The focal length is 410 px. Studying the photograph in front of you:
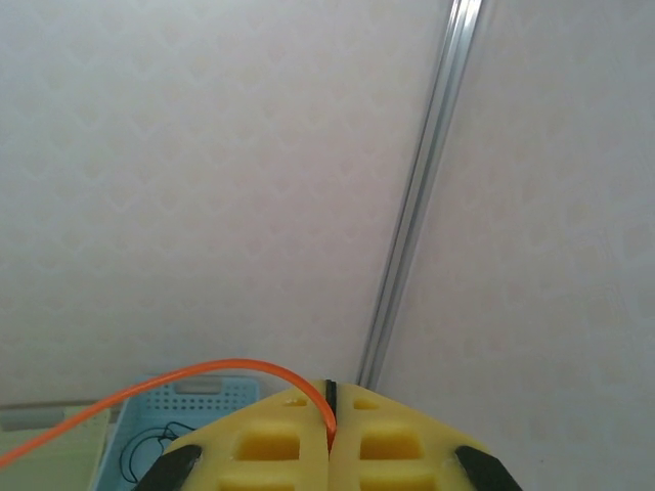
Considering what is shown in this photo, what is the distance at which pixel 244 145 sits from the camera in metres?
0.564

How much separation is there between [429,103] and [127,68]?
0.411m

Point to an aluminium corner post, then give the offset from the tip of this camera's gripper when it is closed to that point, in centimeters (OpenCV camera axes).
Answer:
(420, 194), offset (14.9, -12.3, 56.0)

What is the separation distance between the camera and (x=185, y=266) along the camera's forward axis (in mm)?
626

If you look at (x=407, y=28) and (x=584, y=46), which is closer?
(x=584, y=46)

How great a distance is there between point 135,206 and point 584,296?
1.820ft

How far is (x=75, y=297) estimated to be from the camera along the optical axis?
0.602 m

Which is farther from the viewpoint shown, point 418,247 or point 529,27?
point 418,247

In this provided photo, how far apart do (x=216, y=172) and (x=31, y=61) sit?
238 millimetres

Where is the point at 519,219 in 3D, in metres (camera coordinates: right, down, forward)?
(0.223, -0.034, 0.467)

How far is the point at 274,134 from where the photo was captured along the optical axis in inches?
22.37

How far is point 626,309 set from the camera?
343mm

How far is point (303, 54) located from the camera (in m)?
0.527

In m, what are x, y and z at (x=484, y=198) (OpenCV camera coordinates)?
(0.205, -0.065, 0.527)

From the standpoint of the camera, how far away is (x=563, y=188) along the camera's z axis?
0.410 metres

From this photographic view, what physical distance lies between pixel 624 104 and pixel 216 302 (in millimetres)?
588

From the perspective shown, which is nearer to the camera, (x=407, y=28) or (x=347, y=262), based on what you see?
(x=407, y=28)

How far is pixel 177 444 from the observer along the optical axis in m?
0.065
